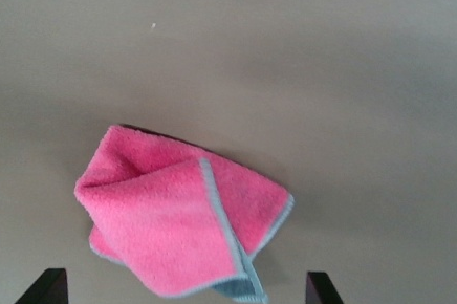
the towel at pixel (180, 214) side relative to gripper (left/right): Left
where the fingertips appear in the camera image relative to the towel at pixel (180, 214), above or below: Below
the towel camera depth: 24.6cm
